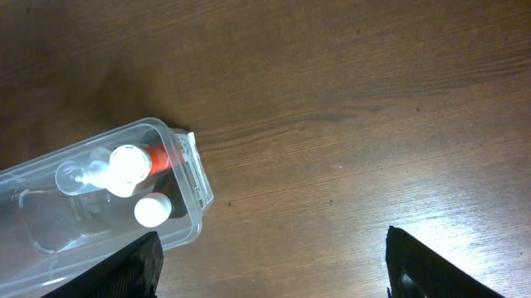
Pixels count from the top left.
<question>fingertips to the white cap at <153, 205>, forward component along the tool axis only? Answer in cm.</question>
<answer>~13.6 cm</answer>
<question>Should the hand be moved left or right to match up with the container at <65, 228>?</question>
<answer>left</answer>
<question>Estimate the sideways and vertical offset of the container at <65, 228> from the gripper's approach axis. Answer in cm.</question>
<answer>left 29.4 cm, then down 20.0 cm</answer>
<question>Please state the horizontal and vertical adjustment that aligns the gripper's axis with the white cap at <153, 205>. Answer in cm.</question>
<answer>left 10.4 cm, then down 8.5 cm</answer>
